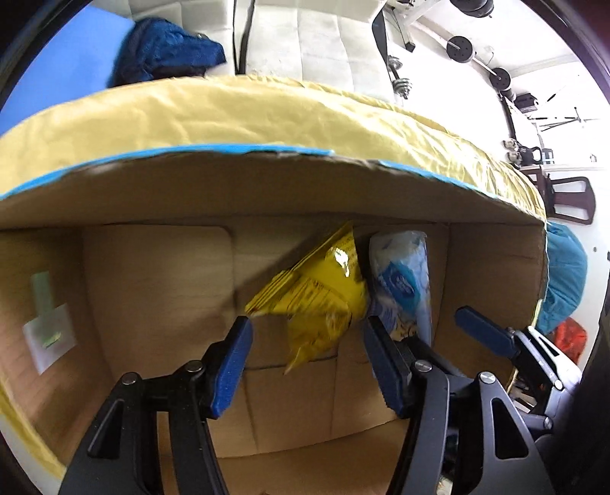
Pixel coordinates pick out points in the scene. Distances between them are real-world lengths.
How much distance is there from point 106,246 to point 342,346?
7.93 inches

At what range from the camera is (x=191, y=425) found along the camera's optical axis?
4.8cm

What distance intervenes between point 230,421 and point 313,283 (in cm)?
15.8

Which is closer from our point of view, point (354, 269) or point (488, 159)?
point (354, 269)

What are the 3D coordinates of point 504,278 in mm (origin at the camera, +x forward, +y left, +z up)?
(138, -158, -15)

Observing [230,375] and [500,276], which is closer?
[230,375]

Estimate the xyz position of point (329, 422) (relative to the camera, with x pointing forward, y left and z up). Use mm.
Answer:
(194, -22, -165)

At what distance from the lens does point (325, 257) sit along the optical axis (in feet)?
0.403

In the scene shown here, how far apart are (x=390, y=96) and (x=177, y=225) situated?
26.53 inches

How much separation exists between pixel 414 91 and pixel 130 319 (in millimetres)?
1608

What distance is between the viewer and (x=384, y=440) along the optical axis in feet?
0.608

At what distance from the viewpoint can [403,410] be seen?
61 mm

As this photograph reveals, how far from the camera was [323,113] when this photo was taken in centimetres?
14.8

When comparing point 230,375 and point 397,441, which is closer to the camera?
point 230,375

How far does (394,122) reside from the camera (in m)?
0.180

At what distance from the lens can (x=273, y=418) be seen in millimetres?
173

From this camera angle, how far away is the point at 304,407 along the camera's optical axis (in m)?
0.180

